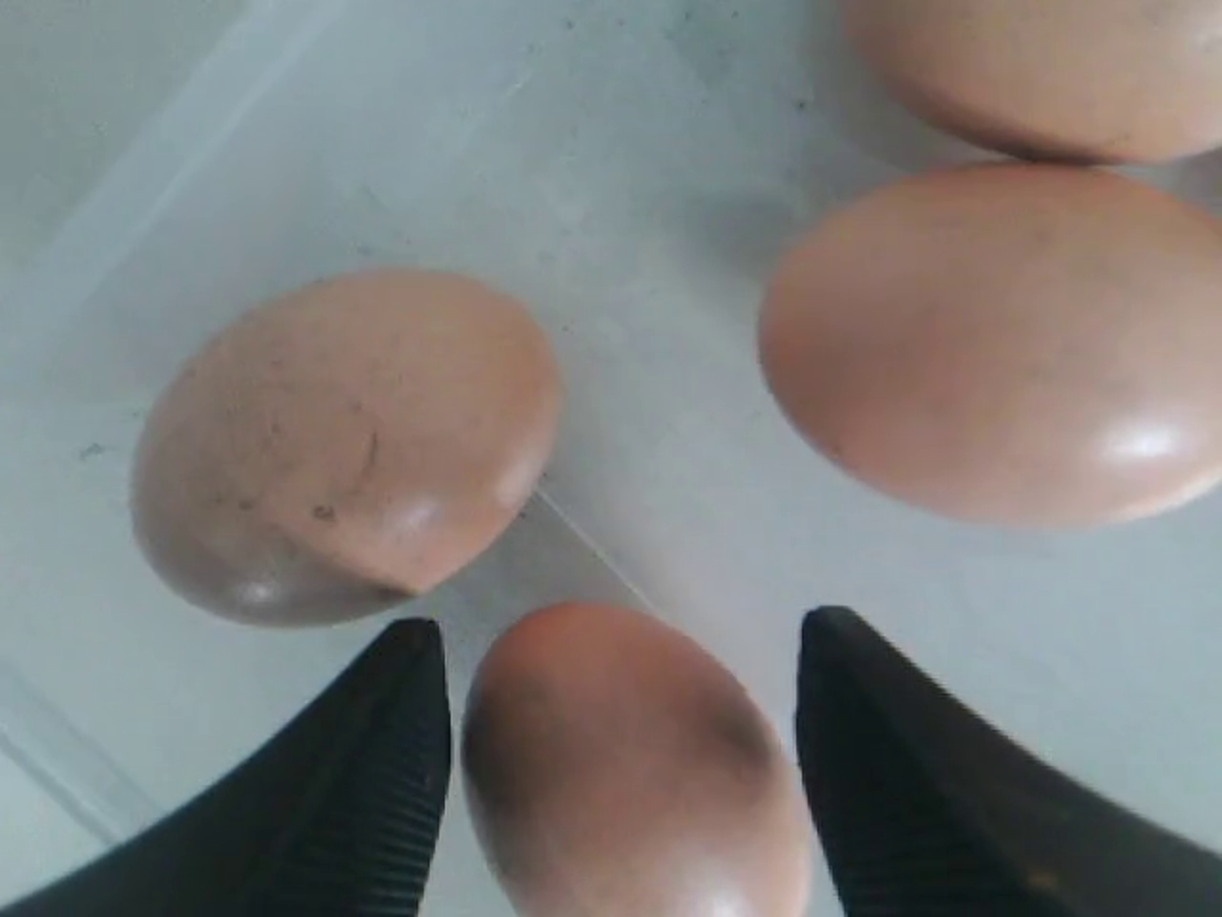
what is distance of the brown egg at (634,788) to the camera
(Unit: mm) Maybe 108 mm.
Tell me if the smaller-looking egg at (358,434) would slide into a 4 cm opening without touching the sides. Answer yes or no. No
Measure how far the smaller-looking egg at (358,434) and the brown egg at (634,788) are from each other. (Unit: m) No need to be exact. Just about 0.05 m.
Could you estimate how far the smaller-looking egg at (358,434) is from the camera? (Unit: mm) Maybe 110 mm.
